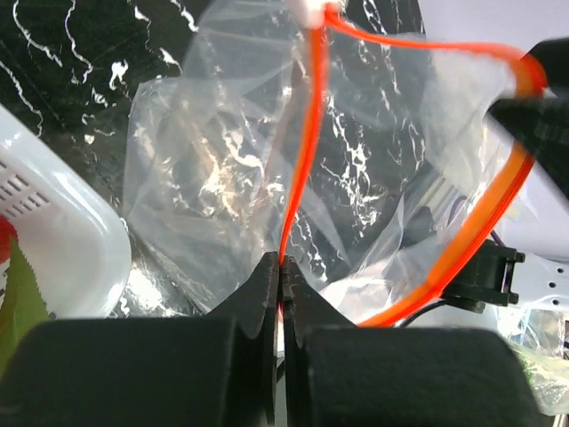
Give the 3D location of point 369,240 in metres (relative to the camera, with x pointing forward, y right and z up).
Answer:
(0.469, 0.113, -0.032)

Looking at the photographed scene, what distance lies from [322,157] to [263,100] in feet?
0.31

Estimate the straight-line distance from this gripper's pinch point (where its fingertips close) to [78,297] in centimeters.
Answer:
9.4

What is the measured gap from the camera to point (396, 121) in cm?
49.3

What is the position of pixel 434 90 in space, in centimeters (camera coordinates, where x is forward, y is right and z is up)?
(54.3, 23.4, 19.9)

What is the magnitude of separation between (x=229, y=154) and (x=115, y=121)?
4.03 inches

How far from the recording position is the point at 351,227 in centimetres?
44.1

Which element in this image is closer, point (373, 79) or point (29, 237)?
point (29, 237)

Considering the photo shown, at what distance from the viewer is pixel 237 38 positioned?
0.32 metres

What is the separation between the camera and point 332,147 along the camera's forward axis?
0.41 m

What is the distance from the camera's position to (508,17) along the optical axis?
50.0cm

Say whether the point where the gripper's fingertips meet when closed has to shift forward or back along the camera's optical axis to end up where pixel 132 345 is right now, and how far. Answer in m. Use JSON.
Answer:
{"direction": "back", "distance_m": 0.116}

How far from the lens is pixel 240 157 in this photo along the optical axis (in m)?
0.33

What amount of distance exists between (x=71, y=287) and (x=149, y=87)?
171 mm

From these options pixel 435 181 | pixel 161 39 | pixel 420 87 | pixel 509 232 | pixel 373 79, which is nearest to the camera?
pixel 161 39

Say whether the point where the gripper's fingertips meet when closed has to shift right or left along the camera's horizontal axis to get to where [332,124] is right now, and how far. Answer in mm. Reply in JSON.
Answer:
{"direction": "right", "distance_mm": 56}

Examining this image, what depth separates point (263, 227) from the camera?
13.93 inches

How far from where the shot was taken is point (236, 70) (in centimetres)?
32.1

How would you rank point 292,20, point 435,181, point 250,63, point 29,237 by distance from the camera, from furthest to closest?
point 435,181
point 292,20
point 250,63
point 29,237

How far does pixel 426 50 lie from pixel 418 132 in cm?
12.9

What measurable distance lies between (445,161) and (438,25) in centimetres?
21.6

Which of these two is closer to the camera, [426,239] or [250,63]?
[250,63]

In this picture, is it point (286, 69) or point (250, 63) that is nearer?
point (250, 63)

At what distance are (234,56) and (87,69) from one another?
12.9 cm

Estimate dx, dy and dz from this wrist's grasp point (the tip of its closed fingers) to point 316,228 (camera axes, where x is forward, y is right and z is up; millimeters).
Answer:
(250, 37, 6)

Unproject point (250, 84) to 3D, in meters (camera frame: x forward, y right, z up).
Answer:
(0.333, -0.034, 0.128)

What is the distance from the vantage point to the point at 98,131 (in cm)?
24.6
